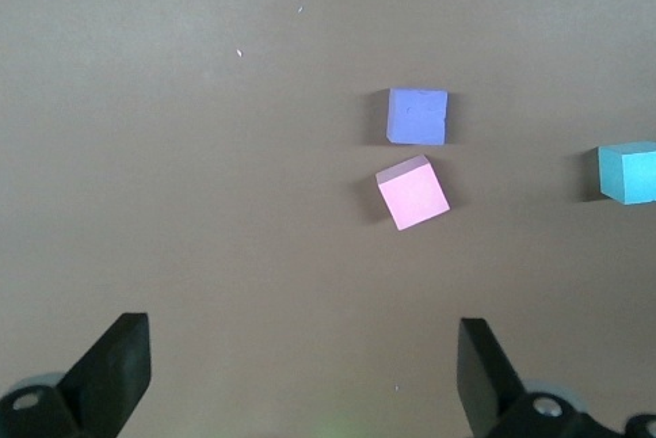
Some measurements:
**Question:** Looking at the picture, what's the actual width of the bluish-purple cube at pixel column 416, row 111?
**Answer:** I'd estimate 6.3 cm.

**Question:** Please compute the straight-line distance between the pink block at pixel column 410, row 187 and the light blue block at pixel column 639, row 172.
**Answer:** Just about 25.8 cm.

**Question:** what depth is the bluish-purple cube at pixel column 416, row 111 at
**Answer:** The depth is 57.9 cm.

